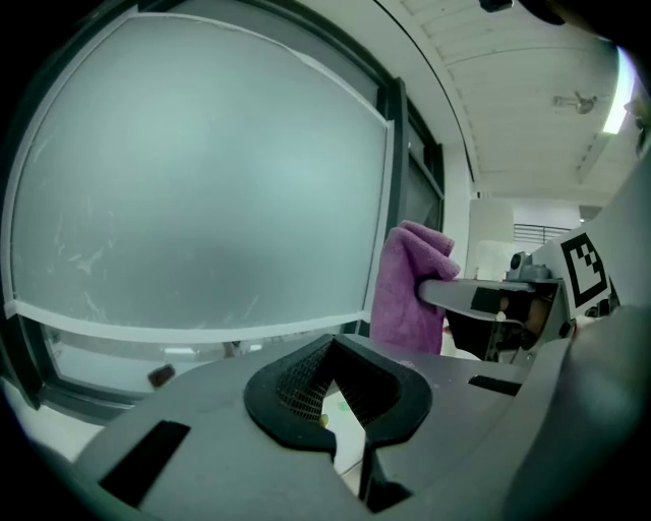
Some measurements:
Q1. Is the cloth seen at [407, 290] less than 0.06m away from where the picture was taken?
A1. no

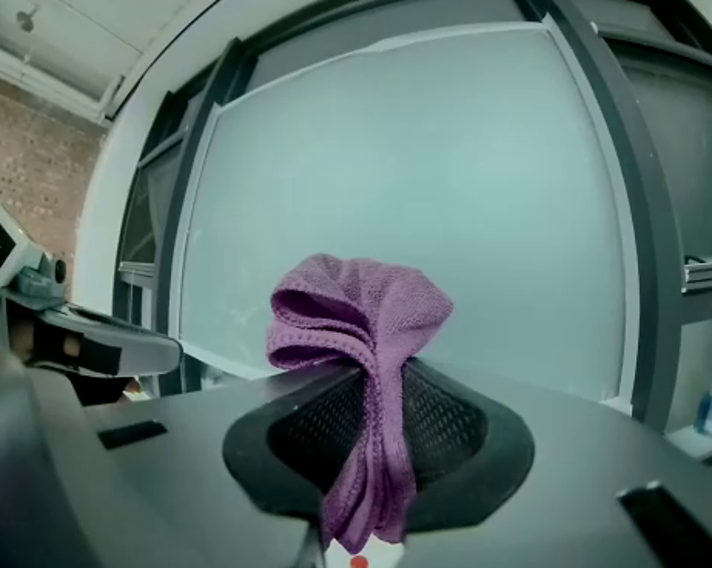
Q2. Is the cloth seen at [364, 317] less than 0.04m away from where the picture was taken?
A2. no

